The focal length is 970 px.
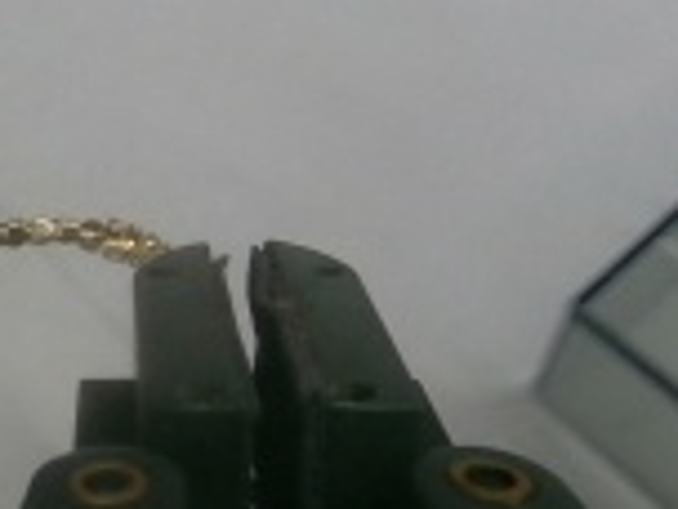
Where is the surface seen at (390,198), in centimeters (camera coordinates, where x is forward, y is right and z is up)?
(20.9, 1.0, 1.2)

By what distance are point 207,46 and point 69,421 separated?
97mm

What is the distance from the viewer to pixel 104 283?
19.7cm

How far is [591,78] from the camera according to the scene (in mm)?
226

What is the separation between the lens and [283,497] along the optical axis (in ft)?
0.269

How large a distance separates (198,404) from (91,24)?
0.577 feet

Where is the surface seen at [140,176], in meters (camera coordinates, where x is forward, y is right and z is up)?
(0.210, -0.044, 0.017)

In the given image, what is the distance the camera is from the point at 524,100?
0.223m

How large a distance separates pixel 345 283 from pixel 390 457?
25 millimetres

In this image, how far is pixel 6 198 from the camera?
20.6 cm

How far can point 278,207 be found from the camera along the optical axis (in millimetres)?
207

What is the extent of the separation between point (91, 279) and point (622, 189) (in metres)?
0.110

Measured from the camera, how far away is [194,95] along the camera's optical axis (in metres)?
0.222

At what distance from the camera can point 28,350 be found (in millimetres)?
188

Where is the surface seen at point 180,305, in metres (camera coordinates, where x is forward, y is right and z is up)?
(0.093, -0.016, -0.005)

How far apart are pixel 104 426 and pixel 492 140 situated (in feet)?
0.485

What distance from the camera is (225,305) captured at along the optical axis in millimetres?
94
